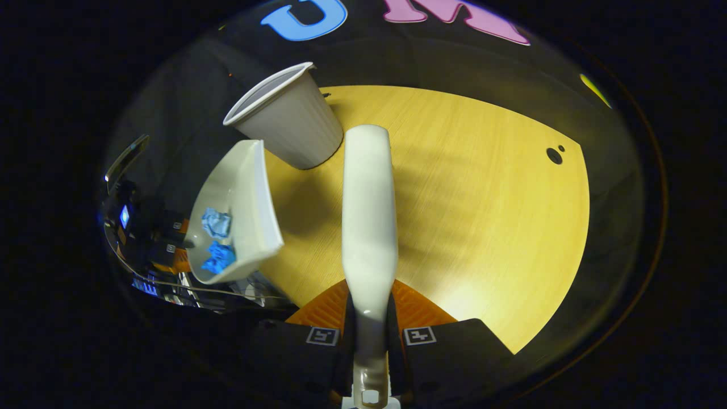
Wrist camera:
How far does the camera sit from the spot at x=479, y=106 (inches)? The camera is 10.8 inches from the spot at x=479, y=106.
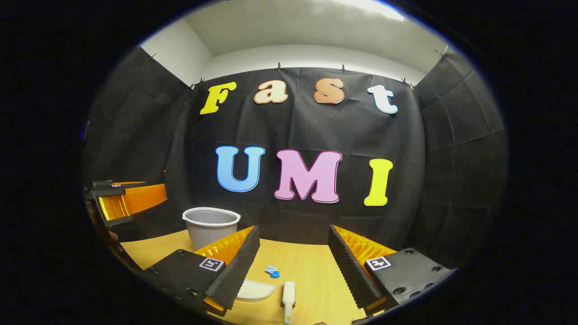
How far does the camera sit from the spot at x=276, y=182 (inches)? The camera is 29.9 inches from the spot at x=276, y=182.
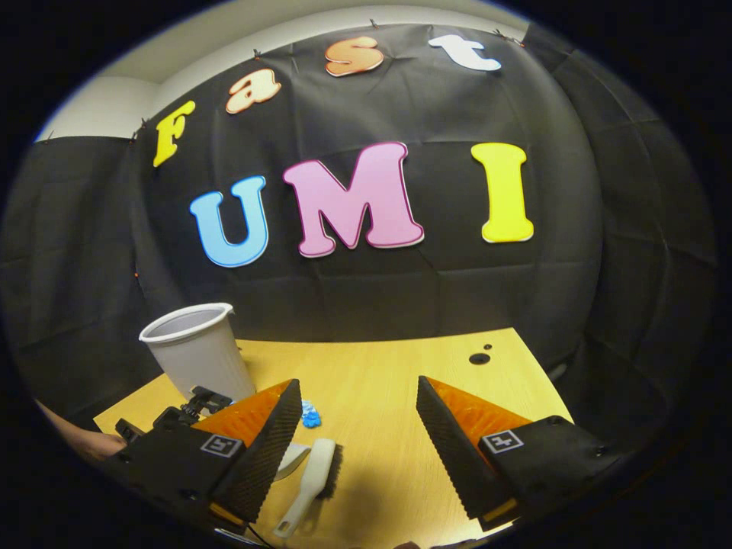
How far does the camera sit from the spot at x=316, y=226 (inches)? The camera is 24.7 inches from the spot at x=316, y=226.
